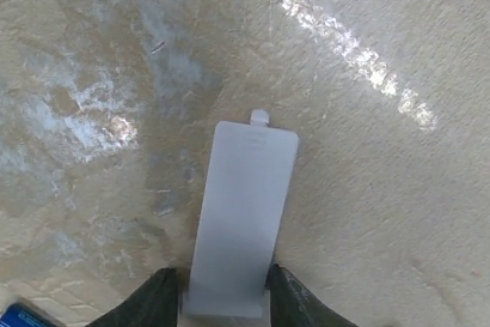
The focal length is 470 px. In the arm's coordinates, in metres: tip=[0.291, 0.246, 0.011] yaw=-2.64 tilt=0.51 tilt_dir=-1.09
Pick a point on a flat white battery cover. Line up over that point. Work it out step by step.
Flat white battery cover: at (240, 209)
Where the gripper would land: (221, 277)
Error right in the image ≈ 0.006 m
Error up in the image ≈ 0.023 m
Image right, in the arm's axes = (cos(yaw), sin(yaw)) = (cos(-2.64), sin(-2.64)) = (-0.877, -0.481)
Image up, in the arm's axes = (-sin(yaw), cos(yaw)) = (0.481, -0.877)
Move = error right · image right + error up · image up = 0.006 · (-0.877, -0.481) + 0.023 · (0.481, -0.877) = (0.006, -0.023) m
Target = tip + move = (0.291, 0.246) + (0.006, -0.023) = (0.297, 0.223) m
Distance to move = √(0.006² + (-0.023)²) = 0.024 m
Lined up before moving (within 0.02 m)? 0.024 ≥ 0.02, so no
